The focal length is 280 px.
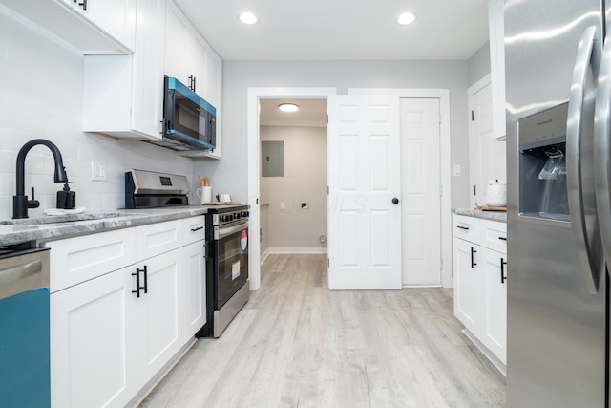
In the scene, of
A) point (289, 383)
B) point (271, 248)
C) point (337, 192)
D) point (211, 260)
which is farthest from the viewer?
point (271, 248)

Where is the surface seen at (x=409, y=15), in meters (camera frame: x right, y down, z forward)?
(0.84, -1.53, 2.31)

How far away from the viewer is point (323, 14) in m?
2.30

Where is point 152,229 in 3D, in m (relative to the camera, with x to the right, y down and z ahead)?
(-0.76, 0.13, 1.40)

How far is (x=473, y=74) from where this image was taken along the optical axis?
2.96 metres

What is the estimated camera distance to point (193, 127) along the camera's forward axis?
2.29m

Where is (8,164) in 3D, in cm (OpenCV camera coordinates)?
(-135, -18, 129)

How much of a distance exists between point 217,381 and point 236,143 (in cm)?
224

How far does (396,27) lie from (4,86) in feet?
8.69

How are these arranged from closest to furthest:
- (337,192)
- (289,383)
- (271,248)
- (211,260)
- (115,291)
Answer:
(115,291) → (289,383) → (211,260) → (337,192) → (271,248)

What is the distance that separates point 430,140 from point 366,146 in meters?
0.72

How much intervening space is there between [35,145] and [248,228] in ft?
5.86

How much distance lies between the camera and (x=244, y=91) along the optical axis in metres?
3.06

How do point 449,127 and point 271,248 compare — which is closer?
point 449,127

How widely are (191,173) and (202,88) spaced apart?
90cm

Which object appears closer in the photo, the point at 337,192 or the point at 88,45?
the point at 88,45

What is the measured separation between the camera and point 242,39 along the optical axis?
2668 mm

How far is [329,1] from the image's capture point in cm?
214

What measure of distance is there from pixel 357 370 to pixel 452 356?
613 millimetres

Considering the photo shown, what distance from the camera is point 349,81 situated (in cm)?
305

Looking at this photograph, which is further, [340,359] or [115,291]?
[340,359]

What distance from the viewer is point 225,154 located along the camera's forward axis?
3.08 meters

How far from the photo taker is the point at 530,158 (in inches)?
38.9
